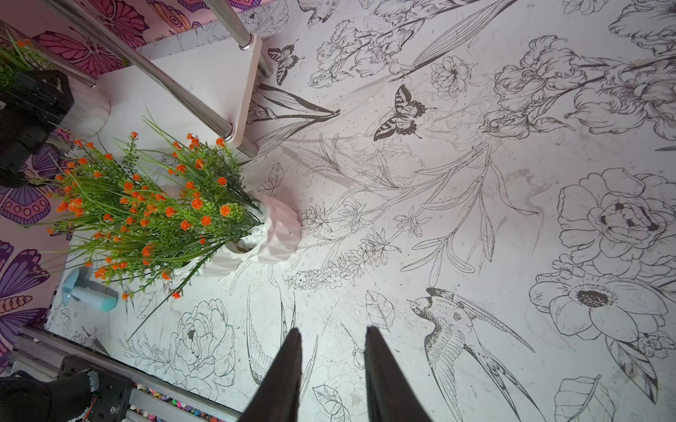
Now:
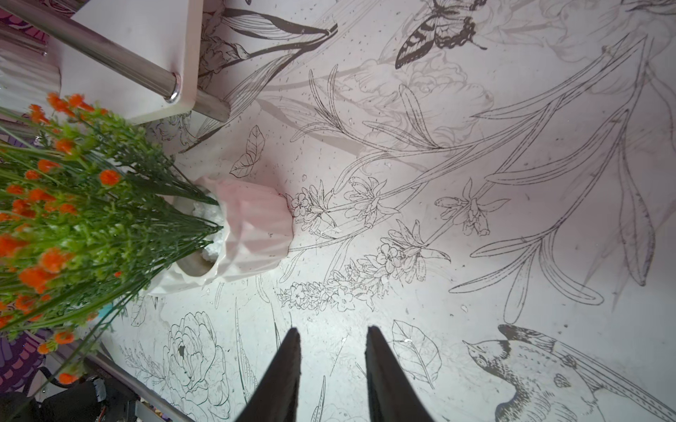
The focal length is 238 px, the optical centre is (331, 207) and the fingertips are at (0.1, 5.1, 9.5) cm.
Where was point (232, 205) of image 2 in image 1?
[271, 208]
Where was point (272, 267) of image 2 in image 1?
[284, 259]
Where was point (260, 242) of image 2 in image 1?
[284, 236]
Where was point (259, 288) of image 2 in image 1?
[270, 276]
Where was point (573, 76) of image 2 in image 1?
[460, 157]
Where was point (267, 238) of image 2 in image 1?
[287, 234]
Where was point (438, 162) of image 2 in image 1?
[396, 195]
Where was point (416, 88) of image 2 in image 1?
[385, 153]
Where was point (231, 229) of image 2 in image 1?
[272, 222]
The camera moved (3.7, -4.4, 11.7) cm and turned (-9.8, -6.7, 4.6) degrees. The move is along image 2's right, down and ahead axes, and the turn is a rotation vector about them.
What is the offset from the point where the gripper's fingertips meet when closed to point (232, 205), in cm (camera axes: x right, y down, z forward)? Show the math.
Match in image 1: (271, 208)
Lens distortion: small
Without the rotation = (271, 208) rotated by (9.8, 6.7, -4.6) degrees = (298, 171)
Shift in x = 298 − 232 = 66 px
Pixels from centre = 298 − 331 = -33 px
Depth = (focal length × move right − pixels from centre × move ahead) ÷ shift = (238 × 3.7 − (-33) × 11.7) ÷ 66 = (880.6 − (-386.1)) ÷ 66 = 1266.7 ÷ 66 = 19.2 cm
Right of the camera = (x − centre x) × depth ÷ focal length = (232 − 331) × 19.2 ÷ 238 = -8.0 cm
Down from the camera = (y − centre y) × depth ÷ focal length = (205 − 207) × 19.2 ÷ 238 = -0.2 cm
From the fingertips = (right, down, depth) − fingertips = (-8.0, -0.2, 19.2) − (0.1, 5.1, 9.5) = (-8.1, -5.3, 9.7) cm
Between the fingers? no
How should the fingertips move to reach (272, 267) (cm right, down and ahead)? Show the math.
Match in image 1: (284, 259)
Lens distortion: small
Without the rotation = (284, 259) rotated by (9.8, 6.7, -4.6) degrees = (316, 219)
Shift in y = 219 − 267 = -48 px
Pixels from centre = 219 − 207 = 12 px
Depth = (focal length × move down − pixels from centre × move ahead) ÷ shift = (238 × (-4.4) − 12 × 11.7) ÷ (-48) = (-1047.2 − 140.4) ÷ (-48) = -1187.6 ÷ (-48) = 24.7 cm
Right of the camera ≈ -6.2 cm
Down from the camera ≈ 5.9 cm
From the fingertips = (right, down, depth) − fingertips = (-6.2, 5.9, 24.7) − (0.1, 5.1, 9.5) = (-6.3, 0.8, 15.2) cm
Between the fingers? no
